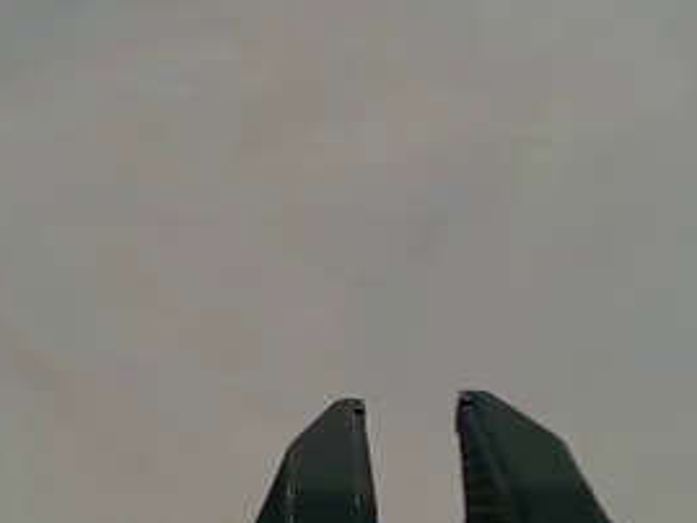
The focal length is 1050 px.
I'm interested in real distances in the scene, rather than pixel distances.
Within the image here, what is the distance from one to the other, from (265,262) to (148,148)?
0.091 meters

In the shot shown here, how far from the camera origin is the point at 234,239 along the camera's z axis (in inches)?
15.45

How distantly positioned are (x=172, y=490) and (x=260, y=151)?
163 mm

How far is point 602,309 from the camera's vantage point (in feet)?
1.149

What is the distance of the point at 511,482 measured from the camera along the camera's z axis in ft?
0.282

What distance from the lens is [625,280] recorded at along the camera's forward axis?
1.177 feet

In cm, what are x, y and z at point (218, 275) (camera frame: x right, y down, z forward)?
(-4.8, 0.5, 38.0)

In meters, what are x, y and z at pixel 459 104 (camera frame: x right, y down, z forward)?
(0.045, -0.064, 0.437)

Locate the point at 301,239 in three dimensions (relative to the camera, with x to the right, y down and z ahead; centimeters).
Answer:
(-1.8, -0.8, 38.9)

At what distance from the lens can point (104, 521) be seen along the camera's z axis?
1.014 ft

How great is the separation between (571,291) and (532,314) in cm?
1.7

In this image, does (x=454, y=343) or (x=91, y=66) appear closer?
(x=454, y=343)

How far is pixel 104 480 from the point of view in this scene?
0.319m

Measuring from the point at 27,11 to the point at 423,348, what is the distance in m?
0.298

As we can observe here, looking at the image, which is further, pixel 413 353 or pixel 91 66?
pixel 91 66

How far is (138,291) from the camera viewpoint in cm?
37.7

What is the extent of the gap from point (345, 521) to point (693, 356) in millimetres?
274

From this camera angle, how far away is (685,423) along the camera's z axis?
1.035 feet

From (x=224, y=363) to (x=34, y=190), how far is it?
0.132m

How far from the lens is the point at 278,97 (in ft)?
1.489
